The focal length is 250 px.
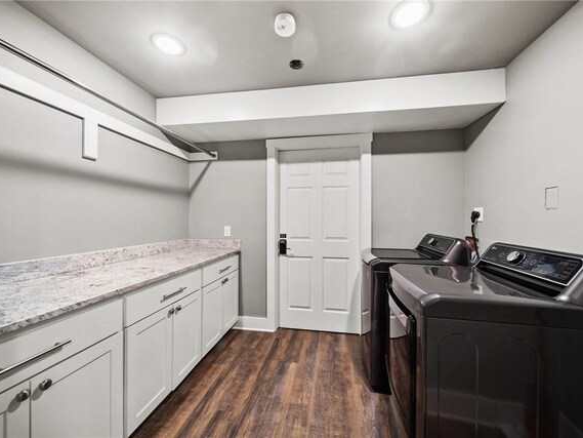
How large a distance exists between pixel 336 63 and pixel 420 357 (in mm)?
1887

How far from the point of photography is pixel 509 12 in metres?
1.39

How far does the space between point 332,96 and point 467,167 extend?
1.46m

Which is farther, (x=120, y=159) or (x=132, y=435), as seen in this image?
(x=120, y=159)

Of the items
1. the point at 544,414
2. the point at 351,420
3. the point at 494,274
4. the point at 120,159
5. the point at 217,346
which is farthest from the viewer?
the point at 217,346

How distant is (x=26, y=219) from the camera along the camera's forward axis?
53.8 inches

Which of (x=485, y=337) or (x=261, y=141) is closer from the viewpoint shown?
(x=485, y=337)

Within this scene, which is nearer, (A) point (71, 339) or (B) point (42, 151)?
(A) point (71, 339)

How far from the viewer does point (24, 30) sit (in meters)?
1.37

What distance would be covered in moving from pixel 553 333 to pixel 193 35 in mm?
2254

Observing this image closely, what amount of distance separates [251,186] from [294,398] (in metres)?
2.00

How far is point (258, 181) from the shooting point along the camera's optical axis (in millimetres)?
2823

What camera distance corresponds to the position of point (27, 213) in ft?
4.50

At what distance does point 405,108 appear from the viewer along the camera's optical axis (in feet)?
6.55

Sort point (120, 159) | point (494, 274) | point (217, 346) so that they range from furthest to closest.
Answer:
1. point (217, 346)
2. point (120, 159)
3. point (494, 274)

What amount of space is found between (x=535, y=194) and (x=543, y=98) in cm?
56

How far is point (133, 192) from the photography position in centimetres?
212

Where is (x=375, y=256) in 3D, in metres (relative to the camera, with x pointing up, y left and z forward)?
(-0.28, -0.63, 1.91)

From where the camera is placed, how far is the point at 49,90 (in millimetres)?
1350

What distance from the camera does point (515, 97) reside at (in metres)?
1.74

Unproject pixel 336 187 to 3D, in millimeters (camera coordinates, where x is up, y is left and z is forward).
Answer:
(349, -489, 2763)

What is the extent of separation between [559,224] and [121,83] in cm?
307

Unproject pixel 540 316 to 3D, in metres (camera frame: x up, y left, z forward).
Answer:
(-0.33, -0.84, 0.86)
